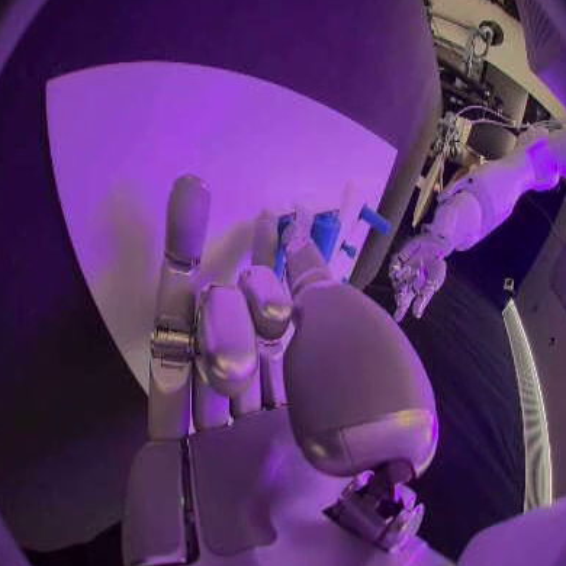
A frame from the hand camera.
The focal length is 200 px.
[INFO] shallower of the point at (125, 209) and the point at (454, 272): the point at (125, 209)
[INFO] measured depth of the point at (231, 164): 9.9 cm
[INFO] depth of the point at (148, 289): 9.4 cm
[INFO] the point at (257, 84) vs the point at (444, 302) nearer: the point at (257, 84)
